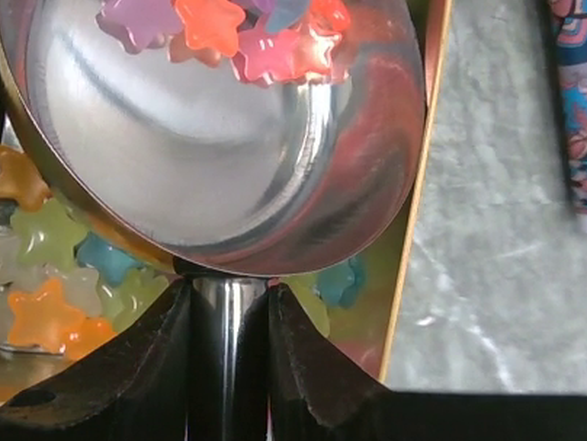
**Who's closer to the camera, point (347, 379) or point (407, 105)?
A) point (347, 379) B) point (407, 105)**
A)

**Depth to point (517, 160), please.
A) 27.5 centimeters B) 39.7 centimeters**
A)

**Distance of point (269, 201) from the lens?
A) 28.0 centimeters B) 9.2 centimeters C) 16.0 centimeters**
C)

